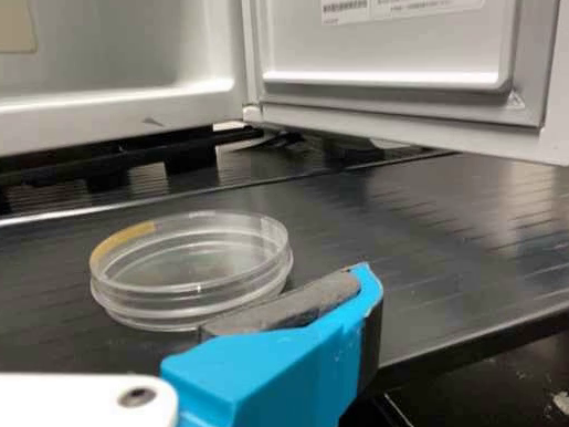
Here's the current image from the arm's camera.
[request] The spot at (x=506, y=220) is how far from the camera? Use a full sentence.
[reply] The range from the camera to the spot at (x=506, y=220) is 0.310 meters.
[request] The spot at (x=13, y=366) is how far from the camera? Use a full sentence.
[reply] The picture puts the spot at (x=13, y=366) at a depth of 0.200 meters.
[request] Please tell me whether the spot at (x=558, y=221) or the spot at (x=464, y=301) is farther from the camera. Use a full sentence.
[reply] Checking the spot at (x=558, y=221) against the spot at (x=464, y=301), the farther from the camera turns out to be the spot at (x=558, y=221).
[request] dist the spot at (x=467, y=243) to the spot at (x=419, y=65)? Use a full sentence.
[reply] The spot at (x=419, y=65) lies at a distance from the spot at (x=467, y=243) of about 0.140 meters.
